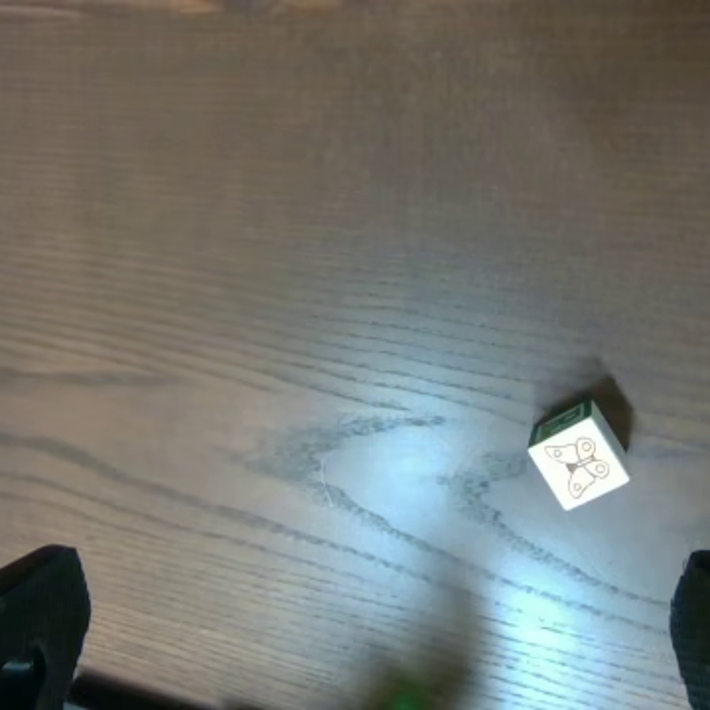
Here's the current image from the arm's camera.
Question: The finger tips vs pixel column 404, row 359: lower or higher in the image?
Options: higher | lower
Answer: lower

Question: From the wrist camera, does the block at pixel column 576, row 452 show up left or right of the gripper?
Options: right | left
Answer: right

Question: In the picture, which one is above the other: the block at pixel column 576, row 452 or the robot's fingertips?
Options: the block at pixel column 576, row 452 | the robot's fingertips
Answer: the block at pixel column 576, row 452

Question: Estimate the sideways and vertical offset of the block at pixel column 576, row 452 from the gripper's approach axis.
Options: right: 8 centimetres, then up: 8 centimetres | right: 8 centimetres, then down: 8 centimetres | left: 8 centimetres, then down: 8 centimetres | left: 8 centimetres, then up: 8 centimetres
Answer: right: 8 centimetres, then down: 8 centimetres

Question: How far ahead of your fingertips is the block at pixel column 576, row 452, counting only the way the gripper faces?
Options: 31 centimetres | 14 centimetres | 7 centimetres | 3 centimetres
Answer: 14 centimetres

